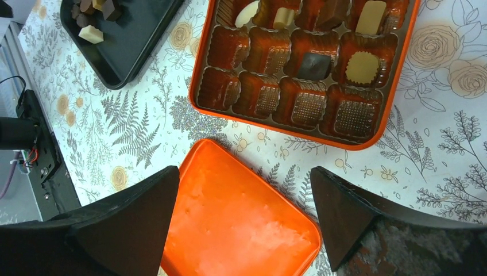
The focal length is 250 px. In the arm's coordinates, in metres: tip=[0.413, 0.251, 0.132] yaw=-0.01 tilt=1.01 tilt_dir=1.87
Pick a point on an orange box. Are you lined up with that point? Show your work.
Orange box: at (309, 108)
Where the gripper would land if it went straight down: (299, 164)
Gap right in the picture ≈ 0.014 m
Gap up in the picture ≈ 0.055 m
Picture right, in the arm's axes = (cos(yaw), sin(yaw)) = (cos(-0.01), sin(-0.01)) = (1.000, -0.010)
Picture up, in the arm's axes = (-sin(yaw), cos(yaw)) = (0.010, 1.000)
Move = gap right × picture right + gap up × picture up = 0.014 × (1.000, -0.010) + 0.055 × (0.010, 1.000) = (0.015, 0.055) m
Target = tip + move = (0.413, 0.251) + (0.015, 0.055) = (0.428, 0.306) m
Distance to move = √(0.015² + 0.055²) = 0.057 m
Lined up (within 0.02 m)? 0.057 ≥ 0.02, so no
